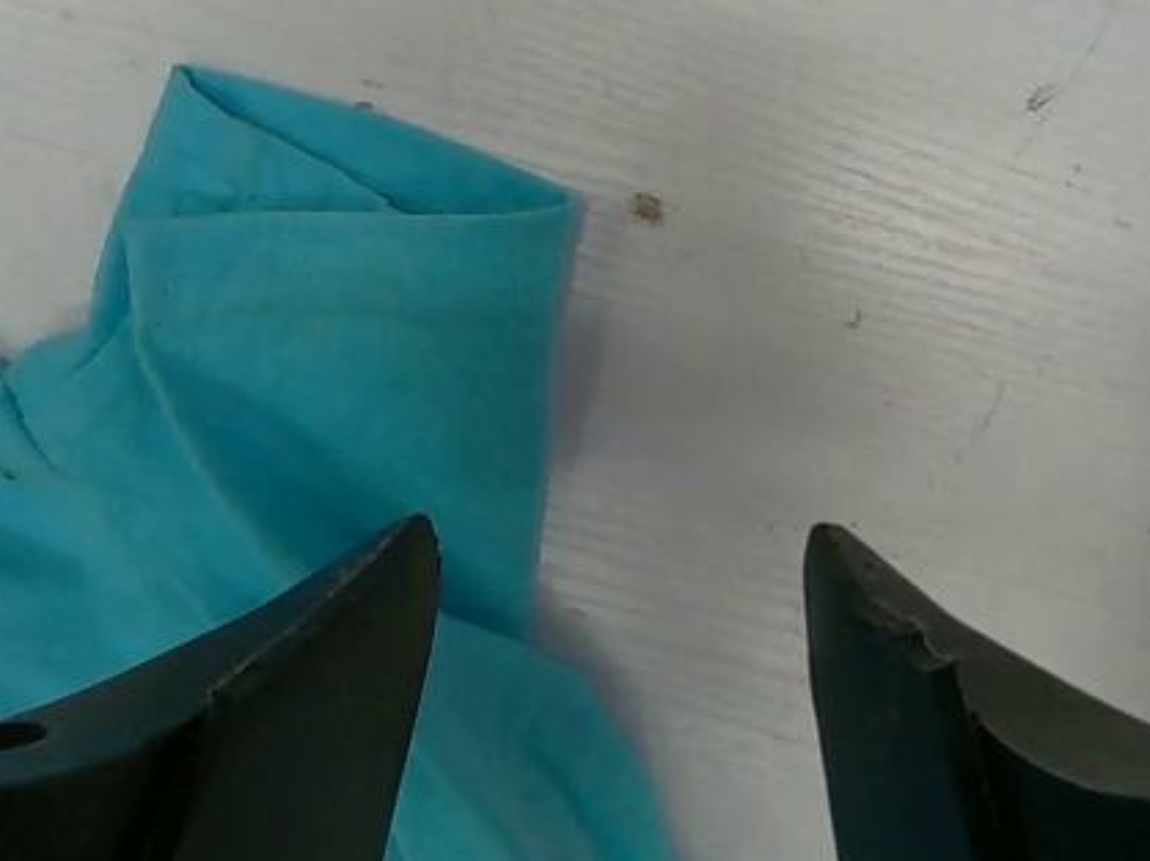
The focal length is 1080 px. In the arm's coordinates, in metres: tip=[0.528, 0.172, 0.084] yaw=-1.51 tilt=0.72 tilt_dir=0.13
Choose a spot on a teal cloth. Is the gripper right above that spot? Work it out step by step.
Teal cloth: at (312, 356)
Spot straight below the gripper: (649, 459)
Gap right in the image ≈ -0.062 m
Gap up in the image ≈ 0.020 m
Image right, in the arm's axes = (cos(yaw), sin(yaw)) = (cos(-1.51), sin(-1.51)) = (0.061, -0.998)
Image up, in the arm's axes = (-sin(yaw), cos(yaw)) = (0.998, 0.061)
Move = gap right * image right + gap up * image up = -0.062 * (0.061, -0.998) + 0.020 * (0.998, 0.061) = (0.016, 0.063) m
New position = tip + move = (0.528, 0.172) + (0.016, 0.063) = (0.544, 0.235) m
Distance to move = sqrt(0.016^2 + 0.063^2) = 0.065 m
Lined up (within 0.02 m)? 0.065 >= 0.02, so no
